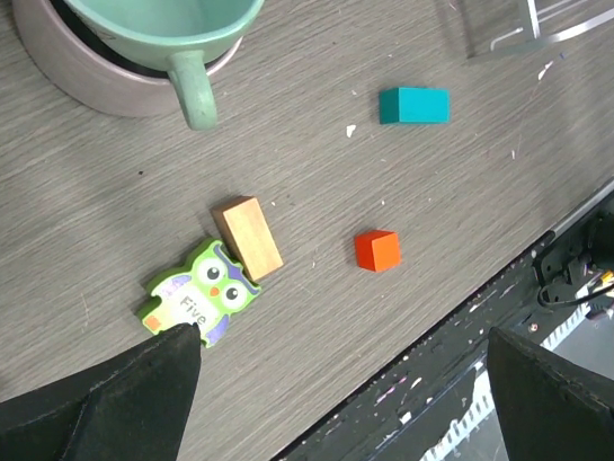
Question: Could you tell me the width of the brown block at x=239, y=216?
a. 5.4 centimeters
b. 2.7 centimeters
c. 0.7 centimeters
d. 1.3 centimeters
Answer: b. 2.7 centimeters

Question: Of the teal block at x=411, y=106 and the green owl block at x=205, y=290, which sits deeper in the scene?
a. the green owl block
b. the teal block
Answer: b. the teal block

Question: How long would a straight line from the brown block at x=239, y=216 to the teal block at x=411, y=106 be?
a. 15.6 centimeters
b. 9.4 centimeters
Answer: a. 15.6 centimeters

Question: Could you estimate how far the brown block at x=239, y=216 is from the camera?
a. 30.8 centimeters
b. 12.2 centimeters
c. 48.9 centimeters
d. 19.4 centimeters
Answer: a. 30.8 centimeters

